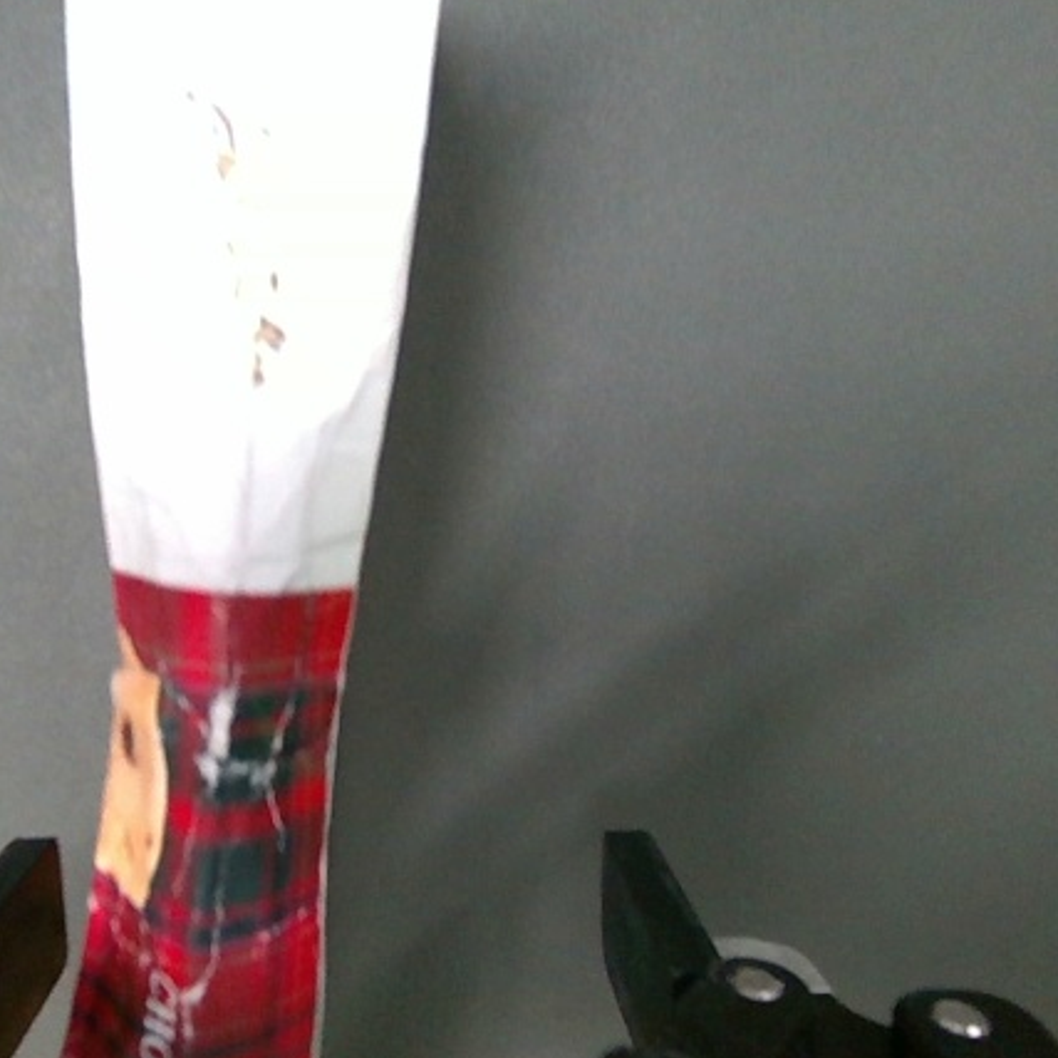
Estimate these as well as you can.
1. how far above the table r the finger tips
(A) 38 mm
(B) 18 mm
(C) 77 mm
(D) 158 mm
(A)
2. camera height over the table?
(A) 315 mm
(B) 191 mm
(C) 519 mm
(B)
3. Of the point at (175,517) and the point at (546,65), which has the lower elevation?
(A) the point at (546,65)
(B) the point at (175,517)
(A)
